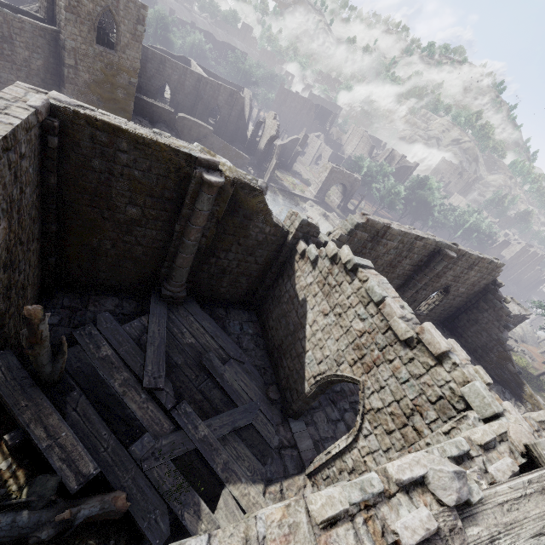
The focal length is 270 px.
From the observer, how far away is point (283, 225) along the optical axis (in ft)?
40.0

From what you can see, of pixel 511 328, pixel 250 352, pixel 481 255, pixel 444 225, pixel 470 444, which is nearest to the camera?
pixel 470 444

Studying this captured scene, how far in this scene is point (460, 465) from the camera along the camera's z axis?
13.1 feet

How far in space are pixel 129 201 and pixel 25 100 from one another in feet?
11.1

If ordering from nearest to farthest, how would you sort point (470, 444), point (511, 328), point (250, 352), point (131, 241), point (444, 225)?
point (470, 444) < point (131, 241) < point (250, 352) < point (511, 328) < point (444, 225)

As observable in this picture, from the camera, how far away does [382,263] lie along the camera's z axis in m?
15.7

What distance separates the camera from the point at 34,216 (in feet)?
25.2

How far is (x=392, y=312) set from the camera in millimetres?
7555

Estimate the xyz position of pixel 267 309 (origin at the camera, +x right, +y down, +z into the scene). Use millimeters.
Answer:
(-233, 1842, 13547)

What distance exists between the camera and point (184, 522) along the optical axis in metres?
7.04

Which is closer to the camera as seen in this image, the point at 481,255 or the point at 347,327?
the point at 347,327

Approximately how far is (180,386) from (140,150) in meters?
7.80

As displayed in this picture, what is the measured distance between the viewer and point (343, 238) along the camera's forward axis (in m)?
13.4

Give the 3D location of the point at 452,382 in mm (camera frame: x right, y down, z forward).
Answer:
(4007, 2453, 6062)

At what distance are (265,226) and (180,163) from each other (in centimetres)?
418

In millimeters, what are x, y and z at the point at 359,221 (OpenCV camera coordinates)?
(4189, -2432, 13078)

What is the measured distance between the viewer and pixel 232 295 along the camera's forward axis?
13.8 m

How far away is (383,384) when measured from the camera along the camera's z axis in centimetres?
759

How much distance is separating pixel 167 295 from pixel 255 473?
7237 millimetres

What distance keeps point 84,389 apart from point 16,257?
4024 mm

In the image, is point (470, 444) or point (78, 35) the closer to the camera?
point (470, 444)

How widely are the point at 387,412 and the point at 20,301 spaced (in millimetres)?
10803

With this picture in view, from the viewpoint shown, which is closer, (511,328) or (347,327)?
(347,327)
